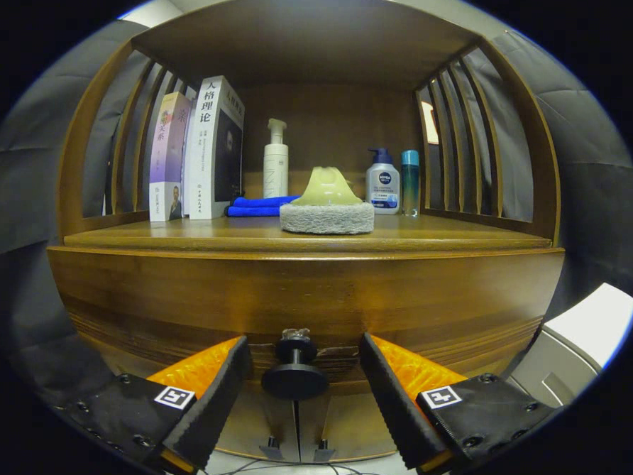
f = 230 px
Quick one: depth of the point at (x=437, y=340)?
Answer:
Somewhere near 143 mm.
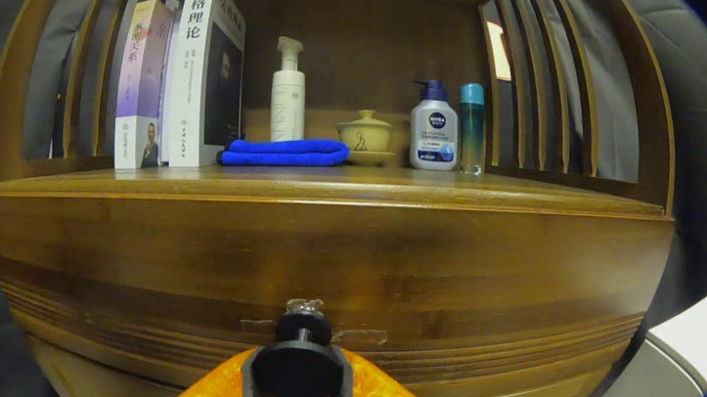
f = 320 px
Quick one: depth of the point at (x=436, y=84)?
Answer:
Somewhere near 393 mm.
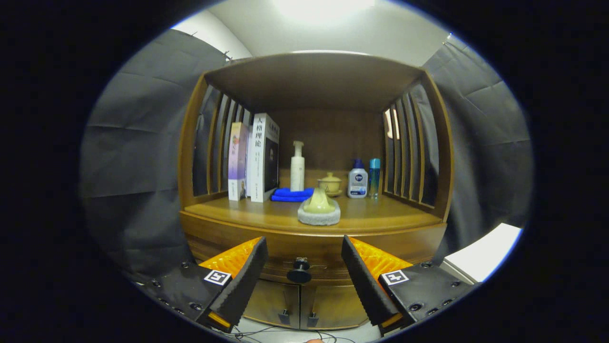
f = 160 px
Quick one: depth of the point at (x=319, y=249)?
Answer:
Somewhere near 214 mm.
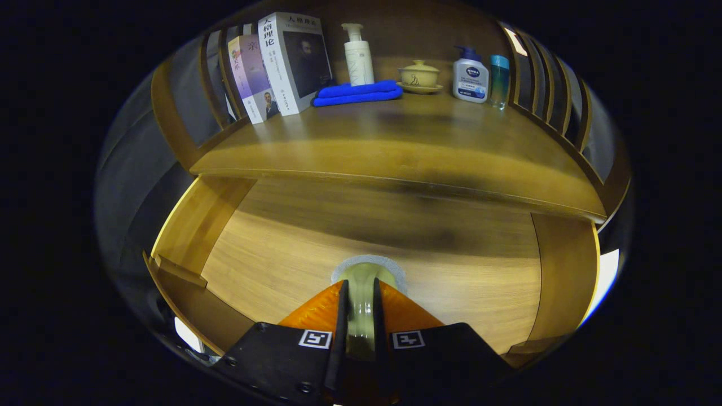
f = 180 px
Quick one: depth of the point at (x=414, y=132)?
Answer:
Somewhere near 149 mm.
